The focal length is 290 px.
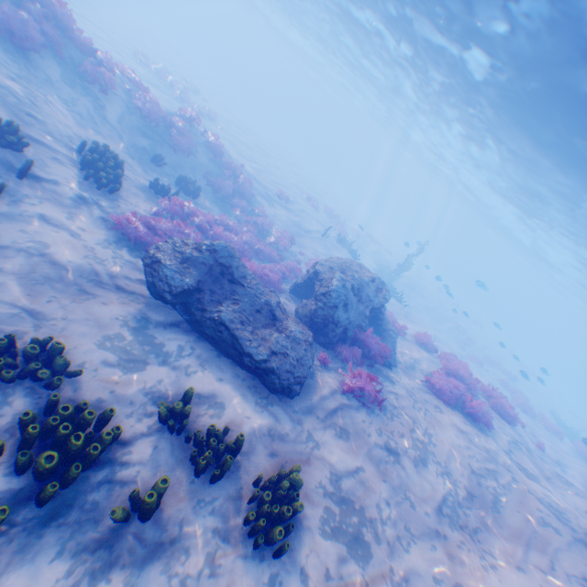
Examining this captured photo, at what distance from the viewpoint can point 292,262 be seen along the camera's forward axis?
15773 millimetres

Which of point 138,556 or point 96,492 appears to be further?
point 96,492

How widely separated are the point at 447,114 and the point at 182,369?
28878mm

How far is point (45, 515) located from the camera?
3740 millimetres

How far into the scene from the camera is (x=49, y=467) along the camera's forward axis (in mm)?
3666

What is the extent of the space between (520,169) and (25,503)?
101 ft

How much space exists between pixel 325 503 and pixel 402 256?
45.4m

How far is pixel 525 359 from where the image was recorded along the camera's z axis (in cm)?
5456

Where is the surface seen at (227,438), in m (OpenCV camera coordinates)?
(-1.26, 2.75, 5.56)

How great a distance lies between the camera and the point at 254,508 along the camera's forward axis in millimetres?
4840

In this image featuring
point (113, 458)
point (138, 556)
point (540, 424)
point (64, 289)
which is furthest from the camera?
point (540, 424)

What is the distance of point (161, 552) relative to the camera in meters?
4.03

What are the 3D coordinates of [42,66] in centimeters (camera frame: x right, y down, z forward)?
(-879, -795, 1028)

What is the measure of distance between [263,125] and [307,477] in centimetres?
5923

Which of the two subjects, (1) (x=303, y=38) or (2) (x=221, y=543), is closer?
(2) (x=221, y=543)

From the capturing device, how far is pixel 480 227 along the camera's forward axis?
6412 centimetres

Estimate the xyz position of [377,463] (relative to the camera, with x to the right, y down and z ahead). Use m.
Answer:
(1.93, 3.91, 6.75)

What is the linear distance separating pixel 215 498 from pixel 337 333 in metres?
5.88

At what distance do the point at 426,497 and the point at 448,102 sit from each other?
85.6ft

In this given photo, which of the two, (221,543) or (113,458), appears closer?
(221,543)

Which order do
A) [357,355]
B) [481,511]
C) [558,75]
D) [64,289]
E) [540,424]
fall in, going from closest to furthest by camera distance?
[64,289] → [481,511] → [357,355] → [558,75] → [540,424]

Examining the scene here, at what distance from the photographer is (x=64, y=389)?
490 cm

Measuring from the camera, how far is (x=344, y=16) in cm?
2345
